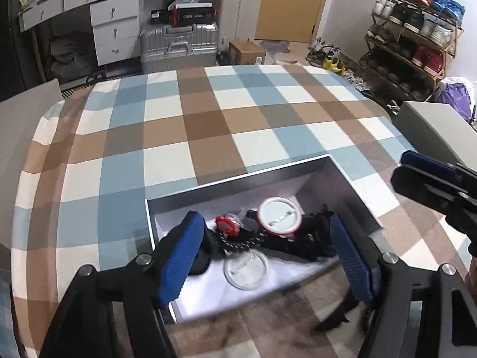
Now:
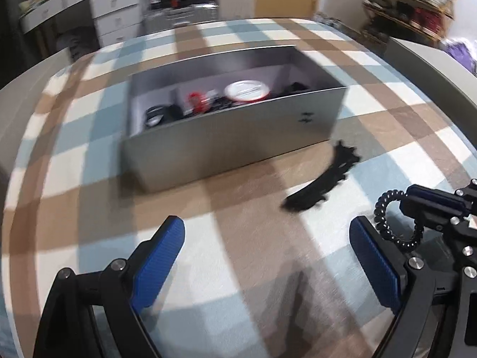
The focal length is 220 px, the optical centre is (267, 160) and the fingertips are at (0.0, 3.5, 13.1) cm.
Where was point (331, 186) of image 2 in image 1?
[352, 305]
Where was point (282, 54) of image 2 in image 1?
[314, 165]
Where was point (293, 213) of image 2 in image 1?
[321, 334]
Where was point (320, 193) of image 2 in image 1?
[344, 313]
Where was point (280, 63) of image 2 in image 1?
[310, 172]
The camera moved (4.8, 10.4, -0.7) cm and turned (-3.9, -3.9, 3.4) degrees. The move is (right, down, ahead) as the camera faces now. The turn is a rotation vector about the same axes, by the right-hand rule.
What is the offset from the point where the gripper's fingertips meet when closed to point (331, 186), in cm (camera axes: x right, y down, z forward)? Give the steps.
Match in image 1: (352, 305)
Lens distortion: too large to triangulate
Depth by eye ≈ 17.6 cm
Right of the camera ≈ 5.3 cm
Down from the camera ≈ 2.2 cm
Offset = (right, down, depth) - fingertips = (5.3, 2.2, 17.6) - (0.0, 3.5, 13.1) = (5.3, -1.3, 4.5) cm
Between the fingers? no
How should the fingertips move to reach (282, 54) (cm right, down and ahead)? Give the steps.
Match in image 1: (314, 165)
Lens distortion: too large to triangulate
Depth by eye ≈ 22.6 cm
Right of the camera ≈ 1.7 cm
Down from the camera ≈ -11.9 cm
Offset = (right, down, depth) - fingertips = (1.7, -11.9, 22.6) - (0.0, 3.5, 13.1) = (1.7, -15.4, 9.5) cm
Between the fingers? no
